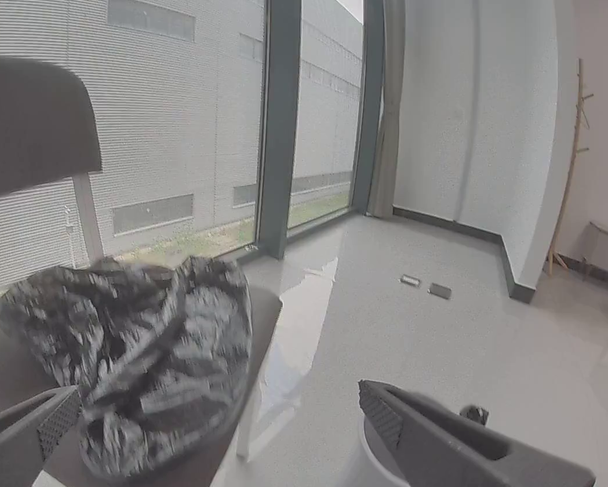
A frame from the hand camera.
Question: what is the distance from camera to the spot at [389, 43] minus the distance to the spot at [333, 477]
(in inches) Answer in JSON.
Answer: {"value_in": 70.9}

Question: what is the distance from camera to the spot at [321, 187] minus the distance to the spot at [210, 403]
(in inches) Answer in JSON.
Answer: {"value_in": 82.0}

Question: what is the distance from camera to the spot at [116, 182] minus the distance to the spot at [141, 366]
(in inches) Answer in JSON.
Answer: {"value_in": 26.1}

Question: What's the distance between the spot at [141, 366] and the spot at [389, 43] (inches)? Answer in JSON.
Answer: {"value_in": 118.6}

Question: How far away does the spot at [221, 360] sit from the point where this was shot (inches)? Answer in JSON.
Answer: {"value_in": 12.5}

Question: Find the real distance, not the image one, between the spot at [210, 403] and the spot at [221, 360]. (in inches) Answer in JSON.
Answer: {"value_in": 2.5}

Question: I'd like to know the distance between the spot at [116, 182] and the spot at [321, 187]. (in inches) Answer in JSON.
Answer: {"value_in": 65.4}

